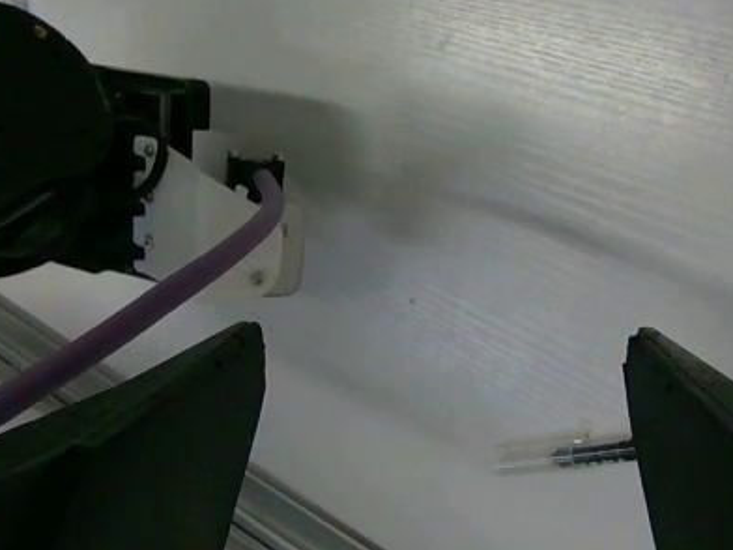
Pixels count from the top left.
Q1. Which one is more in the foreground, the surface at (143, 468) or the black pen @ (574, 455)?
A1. The surface at (143, 468) sits closer.

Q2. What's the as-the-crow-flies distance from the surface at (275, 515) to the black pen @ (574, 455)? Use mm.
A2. roughly 201 mm

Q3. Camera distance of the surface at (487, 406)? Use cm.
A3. Close to 33.8 cm.

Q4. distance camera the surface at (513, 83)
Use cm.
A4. Estimated at 30.3 cm.

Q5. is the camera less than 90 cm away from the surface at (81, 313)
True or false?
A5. true

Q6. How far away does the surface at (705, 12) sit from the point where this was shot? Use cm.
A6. I'd say 25.1 cm.

